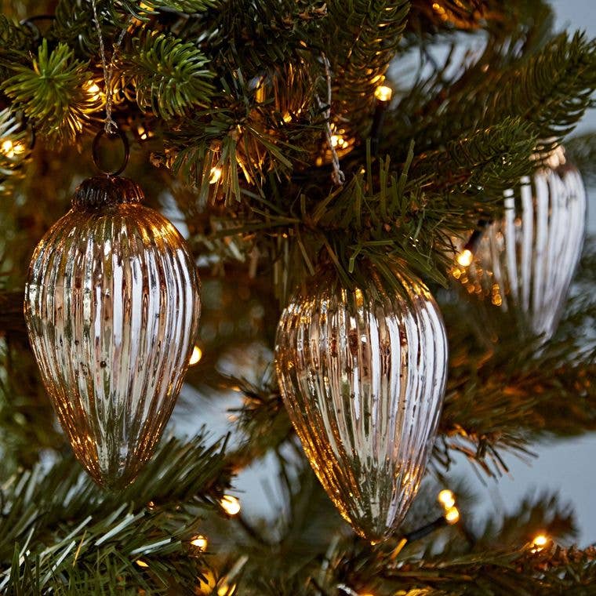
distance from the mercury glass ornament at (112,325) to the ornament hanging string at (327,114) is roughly 12.1 centimetres
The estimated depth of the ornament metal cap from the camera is 46.3 centimetres.
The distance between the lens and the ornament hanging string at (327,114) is 49.7 centimetres.
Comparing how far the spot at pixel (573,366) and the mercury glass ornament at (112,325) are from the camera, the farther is the spot at pixel (573,366).
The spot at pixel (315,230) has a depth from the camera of 50.8 centimetres.
